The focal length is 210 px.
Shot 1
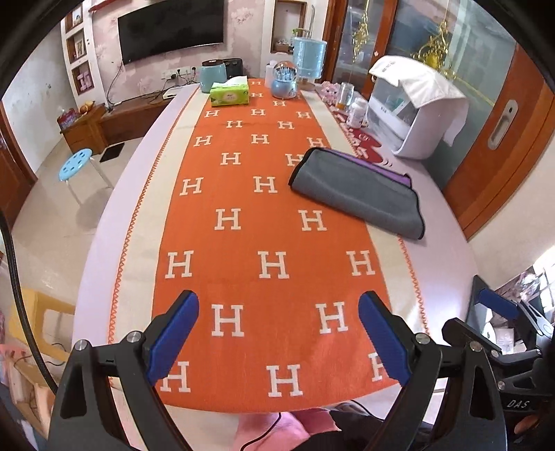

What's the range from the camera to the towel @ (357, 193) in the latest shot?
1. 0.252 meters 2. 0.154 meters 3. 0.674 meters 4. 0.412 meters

4. 0.412 meters

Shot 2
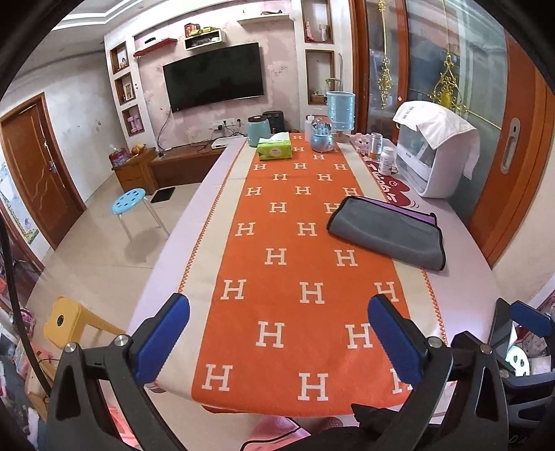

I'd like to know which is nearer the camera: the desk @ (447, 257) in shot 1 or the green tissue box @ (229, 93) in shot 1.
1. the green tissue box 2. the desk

2. the desk

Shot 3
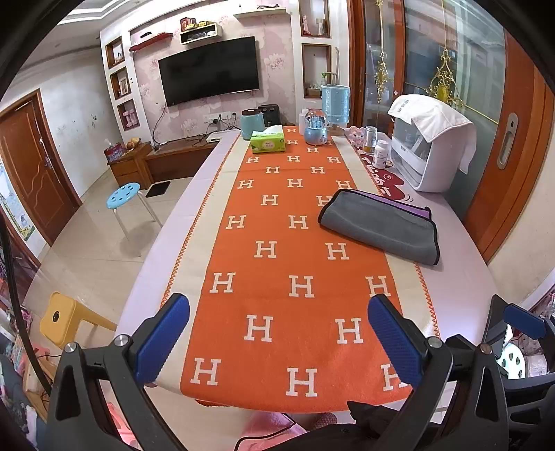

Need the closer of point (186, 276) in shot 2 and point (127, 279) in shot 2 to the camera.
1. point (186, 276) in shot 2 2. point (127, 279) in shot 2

1. point (186, 276) in shot 2

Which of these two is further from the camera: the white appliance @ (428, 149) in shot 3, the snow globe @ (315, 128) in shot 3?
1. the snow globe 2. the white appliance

1. the snow globe

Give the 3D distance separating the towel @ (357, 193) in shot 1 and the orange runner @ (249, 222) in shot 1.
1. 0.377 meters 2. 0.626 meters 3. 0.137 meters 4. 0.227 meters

4. 0.227 meters

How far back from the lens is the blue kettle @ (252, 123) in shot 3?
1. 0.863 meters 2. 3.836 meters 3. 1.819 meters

1. 0.863 meters

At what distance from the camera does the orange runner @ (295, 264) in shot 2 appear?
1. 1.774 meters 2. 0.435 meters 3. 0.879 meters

2. 0.435 meters

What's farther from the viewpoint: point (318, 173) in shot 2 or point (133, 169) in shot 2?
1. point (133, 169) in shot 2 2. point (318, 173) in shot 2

1. point (133, 169) in shot 2

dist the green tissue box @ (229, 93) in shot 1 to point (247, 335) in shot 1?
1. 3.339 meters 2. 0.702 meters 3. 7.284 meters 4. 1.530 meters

2. 0.702 meters

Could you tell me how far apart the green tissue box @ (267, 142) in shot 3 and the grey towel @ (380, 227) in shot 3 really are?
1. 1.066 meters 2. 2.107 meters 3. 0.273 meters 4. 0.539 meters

4. 0.539 meters

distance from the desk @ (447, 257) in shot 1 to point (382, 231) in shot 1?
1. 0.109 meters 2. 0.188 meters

2. 0.188 meters

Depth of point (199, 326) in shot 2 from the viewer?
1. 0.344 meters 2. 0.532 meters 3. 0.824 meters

1. 0.344 meters

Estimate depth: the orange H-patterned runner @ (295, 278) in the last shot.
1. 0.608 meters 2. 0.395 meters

2. 0.395 meters

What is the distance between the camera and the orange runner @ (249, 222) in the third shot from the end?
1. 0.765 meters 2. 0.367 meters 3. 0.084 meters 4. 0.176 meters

2. 0.367 meters

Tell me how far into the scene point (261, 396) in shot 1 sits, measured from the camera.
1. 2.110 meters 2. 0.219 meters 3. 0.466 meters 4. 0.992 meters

2. 0.219 meters

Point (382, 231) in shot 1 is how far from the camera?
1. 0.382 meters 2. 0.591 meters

1. 0.382 meters

